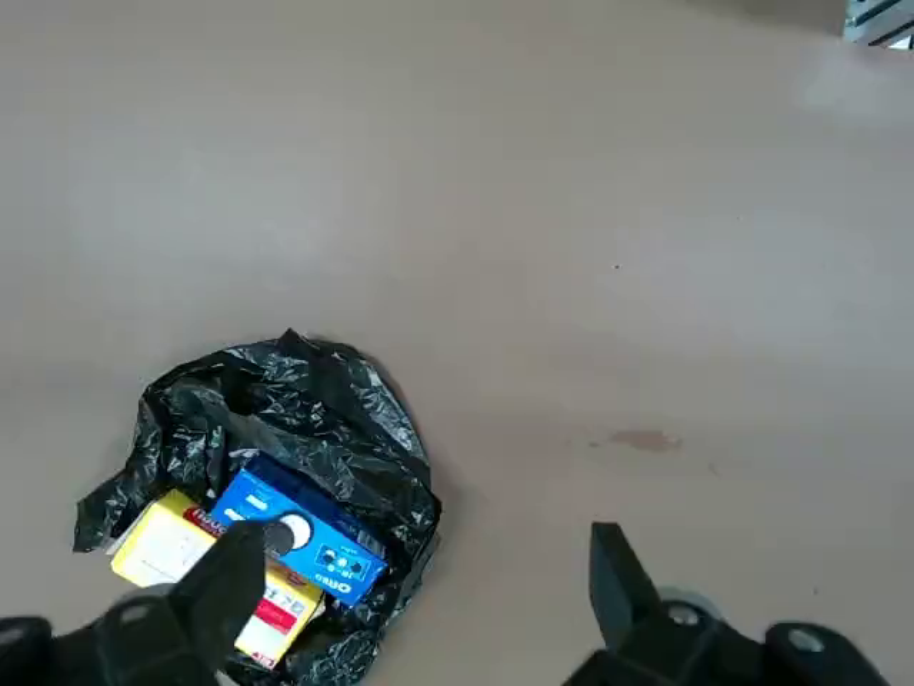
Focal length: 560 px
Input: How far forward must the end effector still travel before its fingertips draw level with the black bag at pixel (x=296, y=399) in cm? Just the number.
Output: 34.3
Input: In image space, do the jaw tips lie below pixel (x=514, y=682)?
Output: no
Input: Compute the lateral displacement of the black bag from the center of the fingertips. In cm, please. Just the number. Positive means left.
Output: +14.6
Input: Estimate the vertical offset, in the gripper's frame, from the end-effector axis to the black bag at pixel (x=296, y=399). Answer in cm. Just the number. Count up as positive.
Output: -3.8
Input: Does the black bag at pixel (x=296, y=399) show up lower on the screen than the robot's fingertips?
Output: no
